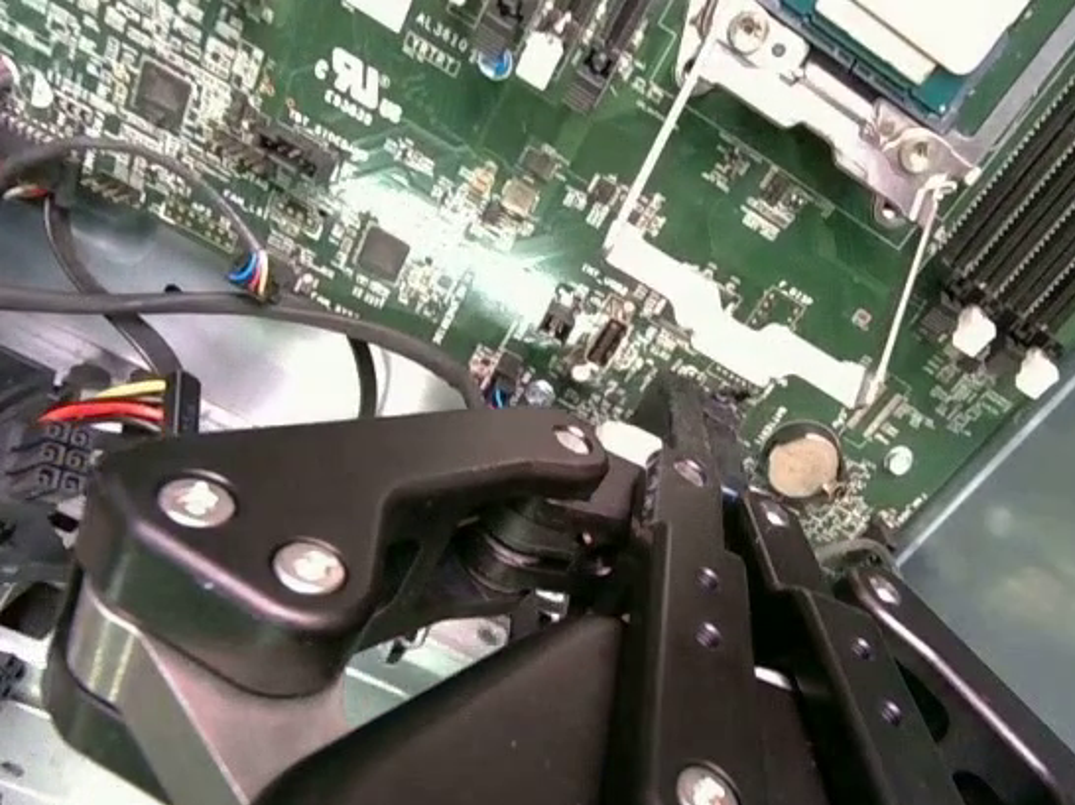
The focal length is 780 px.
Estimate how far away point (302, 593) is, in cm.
6.5
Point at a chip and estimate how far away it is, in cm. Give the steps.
Pixel: (164, 97)
Endpoints: (137, 87), (188, 104)
Span in the image = √((188 - 137)² + (104 - 87)²) = 54 px
Physical span ≈ 1.2 cm
Depth = focal length × physical span / span in the image = 780 × 1.2 / 54 = 17.3 cm
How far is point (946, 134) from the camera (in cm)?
17.4
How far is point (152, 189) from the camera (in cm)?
18.9
